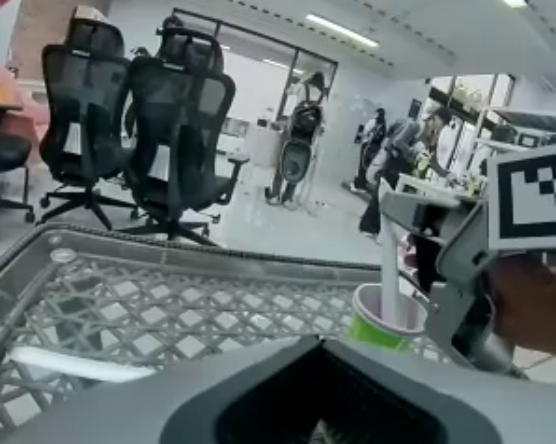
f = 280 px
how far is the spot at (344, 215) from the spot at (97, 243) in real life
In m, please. 3.32 m
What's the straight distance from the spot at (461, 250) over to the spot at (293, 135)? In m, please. 2.93 m
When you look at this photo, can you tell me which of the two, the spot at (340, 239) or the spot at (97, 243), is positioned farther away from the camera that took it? the spot at (340, 239)
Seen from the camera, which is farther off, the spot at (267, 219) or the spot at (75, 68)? the spot at (267, 219)
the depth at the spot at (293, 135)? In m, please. 2.93 m
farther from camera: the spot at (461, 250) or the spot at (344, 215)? the spot at (344, 215)
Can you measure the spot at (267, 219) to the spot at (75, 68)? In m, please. 1.92 m
